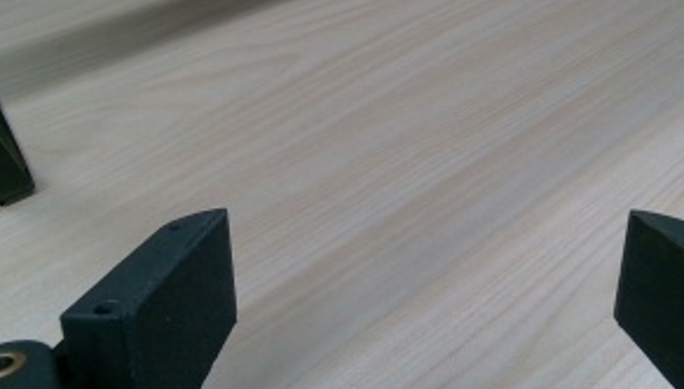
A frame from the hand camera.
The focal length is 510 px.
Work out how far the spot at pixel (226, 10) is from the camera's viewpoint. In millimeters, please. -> The depth is 258 millimeters.
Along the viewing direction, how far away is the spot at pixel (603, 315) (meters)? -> The spot at pixel (603, 315) sits about 0.142 meters away.
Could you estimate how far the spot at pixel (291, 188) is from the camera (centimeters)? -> 17.9 centimeters or so.
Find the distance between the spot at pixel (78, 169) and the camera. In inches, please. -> Its depth is about 7.4 inches.
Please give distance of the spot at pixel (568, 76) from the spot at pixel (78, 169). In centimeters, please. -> That's roughly 19.9 centimeters.
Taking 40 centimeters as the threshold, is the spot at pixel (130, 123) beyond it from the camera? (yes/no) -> No
